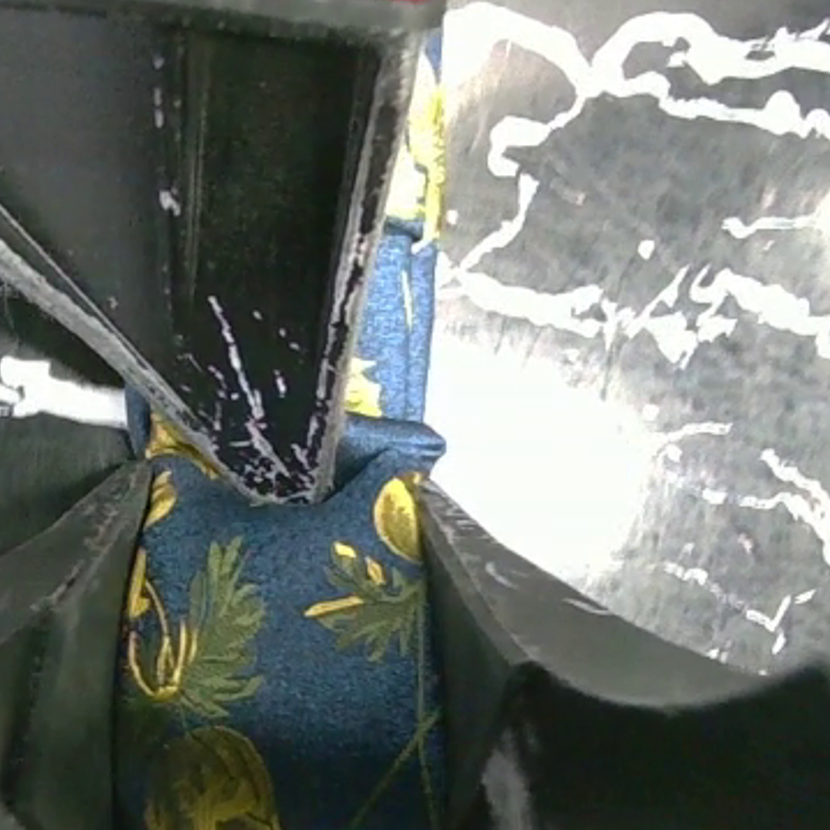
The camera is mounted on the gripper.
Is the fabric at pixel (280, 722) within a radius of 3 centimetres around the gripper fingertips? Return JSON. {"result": false}
